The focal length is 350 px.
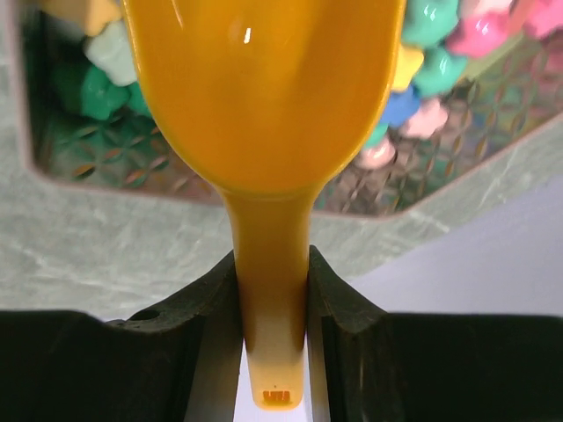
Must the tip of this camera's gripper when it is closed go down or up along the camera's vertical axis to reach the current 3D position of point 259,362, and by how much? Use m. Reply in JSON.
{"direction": "down", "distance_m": 0.036}

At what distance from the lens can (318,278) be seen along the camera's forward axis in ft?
0.333

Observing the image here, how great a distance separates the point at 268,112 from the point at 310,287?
5.0 cm

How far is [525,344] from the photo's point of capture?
0.103ft

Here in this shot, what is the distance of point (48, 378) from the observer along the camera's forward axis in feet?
0.101

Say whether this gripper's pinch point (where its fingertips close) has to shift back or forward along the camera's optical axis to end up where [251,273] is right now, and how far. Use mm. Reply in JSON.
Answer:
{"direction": "back", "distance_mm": 48}

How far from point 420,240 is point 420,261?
0.064 meters

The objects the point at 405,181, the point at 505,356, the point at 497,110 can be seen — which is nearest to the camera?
the point at 505,356

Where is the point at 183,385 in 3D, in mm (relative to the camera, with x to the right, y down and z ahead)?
(-18, 31, 60)

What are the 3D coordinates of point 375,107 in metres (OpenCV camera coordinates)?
(0.020, -0.024, 0.080)

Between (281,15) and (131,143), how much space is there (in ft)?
0.275

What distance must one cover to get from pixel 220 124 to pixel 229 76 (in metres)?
0.011

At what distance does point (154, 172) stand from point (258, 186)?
72mm

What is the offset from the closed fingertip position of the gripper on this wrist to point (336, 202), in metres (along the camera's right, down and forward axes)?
(0.032, -0.022, 0.040)

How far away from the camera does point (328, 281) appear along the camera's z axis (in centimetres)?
9.9

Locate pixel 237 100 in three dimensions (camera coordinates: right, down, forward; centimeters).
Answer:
(-1.2, -2.5, 8.0)

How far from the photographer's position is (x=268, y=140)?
8.2cm

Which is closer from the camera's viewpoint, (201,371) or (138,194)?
(201,371)

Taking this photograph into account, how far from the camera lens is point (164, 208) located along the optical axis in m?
0.236

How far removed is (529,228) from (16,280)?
0.489 meters

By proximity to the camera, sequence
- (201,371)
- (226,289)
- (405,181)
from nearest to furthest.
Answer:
1. (201,371)
2. (226,289)
3. (405,181)

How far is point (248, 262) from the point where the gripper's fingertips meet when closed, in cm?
5.0

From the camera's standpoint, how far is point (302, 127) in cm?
8.2

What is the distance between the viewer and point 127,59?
0.367ft

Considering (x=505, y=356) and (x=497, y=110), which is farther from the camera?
(x=497, y=110)

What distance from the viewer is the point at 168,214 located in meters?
0.243

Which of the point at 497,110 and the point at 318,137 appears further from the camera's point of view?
the point at 497,110
